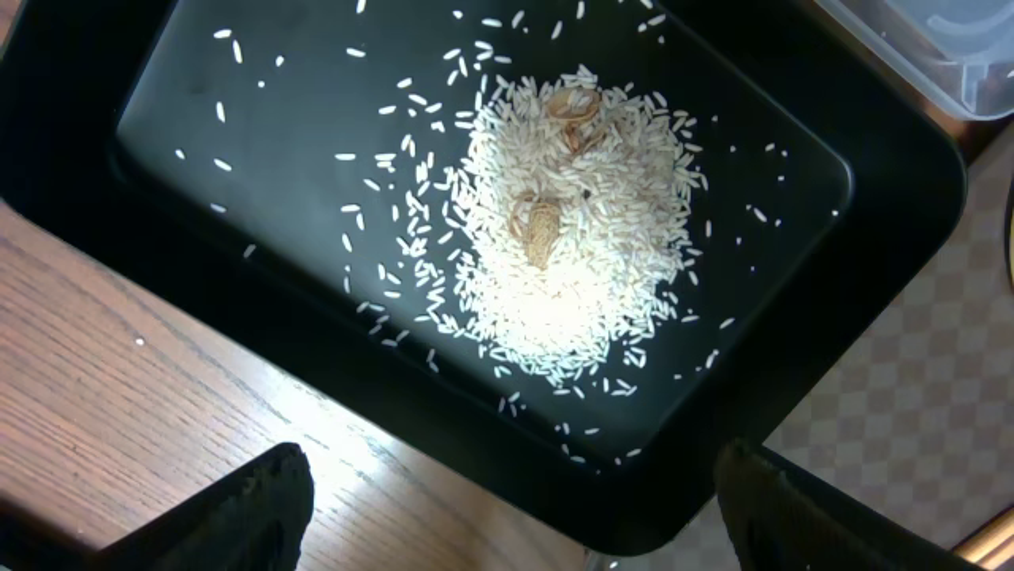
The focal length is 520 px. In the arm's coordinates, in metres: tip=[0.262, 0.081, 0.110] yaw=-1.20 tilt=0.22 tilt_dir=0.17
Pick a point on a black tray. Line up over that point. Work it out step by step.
Black tray: at (100, 118)
Where the gripper would land: (496, 300)
Error right in the picture ≈ -0.143 m
Error up in the picture ≈ 0.069 m
Picture right, in the arm's axes = (cos(yaw), sin(yaw)) = (cos(-1.20), sin(-1.20)) = (0.362, -0.932)
Picture up, in the arm's axes = (-sin(yaw), cos(yaw)) = (0.932, 0.362)
Move = error right · picture right + error up · picture up = -0.143 · (0.362, -0.932) + 0.069 · (0.932, 0.362) = (0.013, 0.158) m
Goal = tip + move = (0.262, 0.081) + (0.013, 0.158) = (0.275, 0.239) m
Length of the move = √(0.013² + 0.158²) = 0.159 m
Lined up already (within 0.02 m)? 0.159 ≥ 0.02, so no
